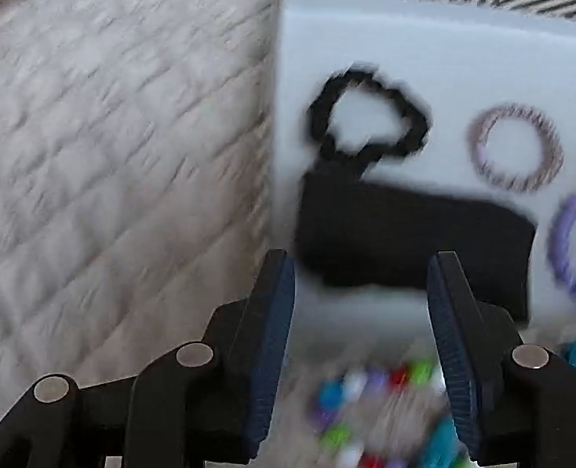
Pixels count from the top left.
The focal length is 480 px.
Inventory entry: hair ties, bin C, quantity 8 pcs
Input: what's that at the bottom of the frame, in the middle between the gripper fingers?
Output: It looks like a loop of multicolored beads or small pieces, possibly a bracelet or necklace.
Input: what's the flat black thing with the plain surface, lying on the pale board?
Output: It looks like a plain black strip or band, maybe fabric, though the blur makes it hard to be sure.
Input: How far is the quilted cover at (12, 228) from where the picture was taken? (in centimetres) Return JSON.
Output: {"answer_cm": 22.6}
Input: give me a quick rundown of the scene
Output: A dark two-finger gripper is over a pale quilted surface with a whitish board or tray on it. The board holds a black strip and several ring-shaped items in black, pinkish and purple, and a colorful beaded loop sits near the bottom. The image is fairly blurry.
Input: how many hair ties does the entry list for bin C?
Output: 8 pcs
